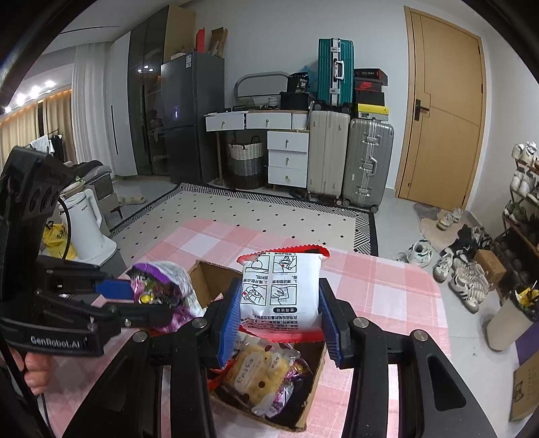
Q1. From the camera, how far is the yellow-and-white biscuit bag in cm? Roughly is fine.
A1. ~18 cm

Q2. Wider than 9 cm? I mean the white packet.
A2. no

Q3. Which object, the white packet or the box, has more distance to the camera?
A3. the box

